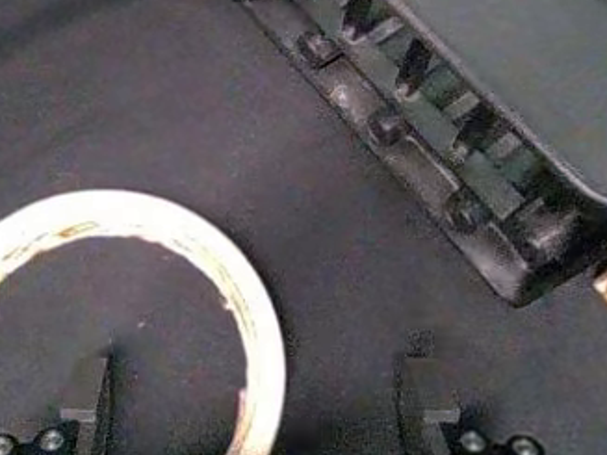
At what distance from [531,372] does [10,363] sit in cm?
13.5

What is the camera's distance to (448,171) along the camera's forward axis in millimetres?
208

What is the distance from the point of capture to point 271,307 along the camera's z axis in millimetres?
190

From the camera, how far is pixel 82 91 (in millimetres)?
218

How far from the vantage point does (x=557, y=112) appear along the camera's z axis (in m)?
0.12

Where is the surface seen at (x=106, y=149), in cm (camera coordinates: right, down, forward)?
(-5.8, -2.3, 21.2)

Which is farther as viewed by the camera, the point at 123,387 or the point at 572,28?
the point at 123,387

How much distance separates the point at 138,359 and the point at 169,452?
2.4cm

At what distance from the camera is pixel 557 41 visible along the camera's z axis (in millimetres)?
128

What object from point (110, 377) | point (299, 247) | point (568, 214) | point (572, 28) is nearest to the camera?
point (572, 28)

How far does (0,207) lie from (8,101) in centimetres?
3.5

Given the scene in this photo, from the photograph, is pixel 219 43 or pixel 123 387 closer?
pixel 123 387

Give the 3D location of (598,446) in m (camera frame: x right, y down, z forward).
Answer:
(0.072, 0.054, 0.193)

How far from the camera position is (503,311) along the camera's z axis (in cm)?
20.3

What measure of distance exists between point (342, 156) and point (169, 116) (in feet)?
0.17

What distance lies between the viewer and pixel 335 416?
190mm

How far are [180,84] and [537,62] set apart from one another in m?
0.12

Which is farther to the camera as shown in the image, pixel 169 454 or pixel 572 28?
pixel 169 454

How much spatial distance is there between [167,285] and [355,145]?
0.225 ft

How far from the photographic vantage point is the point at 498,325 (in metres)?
0.20

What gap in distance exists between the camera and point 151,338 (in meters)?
0.19

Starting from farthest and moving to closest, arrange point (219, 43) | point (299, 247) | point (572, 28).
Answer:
point (219, 43) > point (299, 247) > point (572, 28)

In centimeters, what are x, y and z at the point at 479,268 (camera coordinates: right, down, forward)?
(4.7, 1.1, 20.3)
